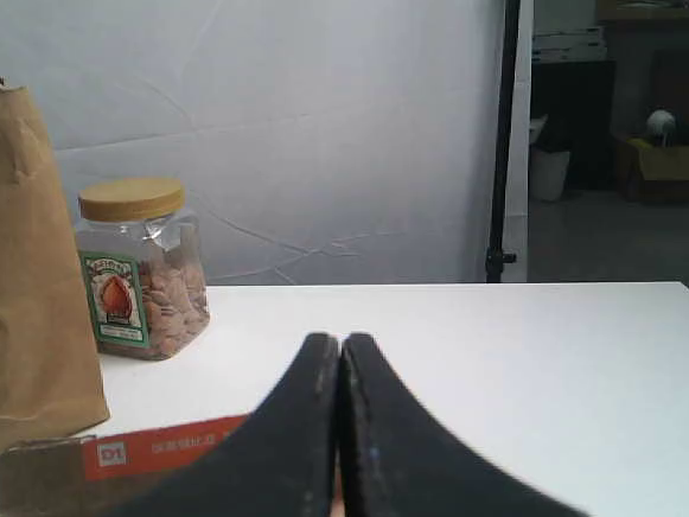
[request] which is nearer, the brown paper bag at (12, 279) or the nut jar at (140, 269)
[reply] brown paper bag
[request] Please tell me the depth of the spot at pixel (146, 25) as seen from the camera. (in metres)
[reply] 0.847
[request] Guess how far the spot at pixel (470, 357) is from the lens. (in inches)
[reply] 21.5
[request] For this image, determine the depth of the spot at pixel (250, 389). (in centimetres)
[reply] 50.2
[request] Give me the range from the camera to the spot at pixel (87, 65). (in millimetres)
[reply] 866
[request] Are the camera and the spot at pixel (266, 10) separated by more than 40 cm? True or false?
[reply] true
